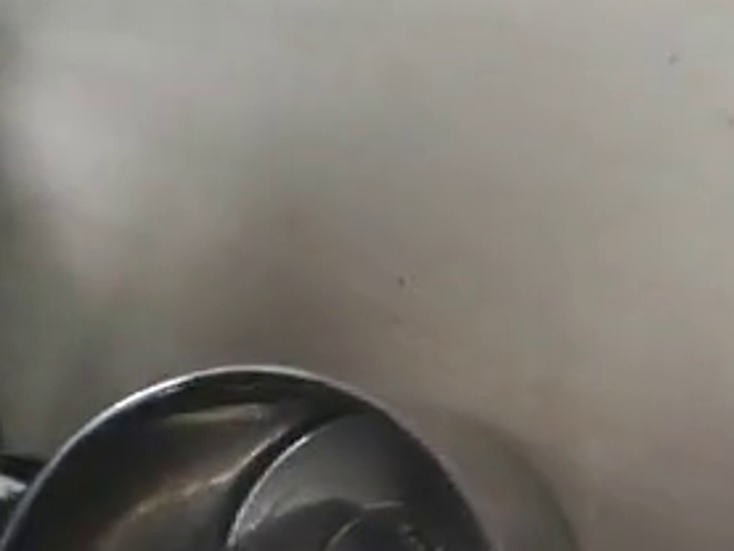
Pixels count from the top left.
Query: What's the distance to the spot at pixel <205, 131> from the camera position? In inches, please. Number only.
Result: 11.6
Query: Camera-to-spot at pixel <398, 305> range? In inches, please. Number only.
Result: 10.8
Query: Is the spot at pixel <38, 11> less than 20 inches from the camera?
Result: yes
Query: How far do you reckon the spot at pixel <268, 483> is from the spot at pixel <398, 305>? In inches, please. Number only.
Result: 1.8
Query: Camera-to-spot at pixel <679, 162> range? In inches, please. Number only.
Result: 10.2
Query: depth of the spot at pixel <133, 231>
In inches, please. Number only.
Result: 11.7
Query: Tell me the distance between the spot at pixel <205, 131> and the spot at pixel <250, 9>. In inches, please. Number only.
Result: 1.1
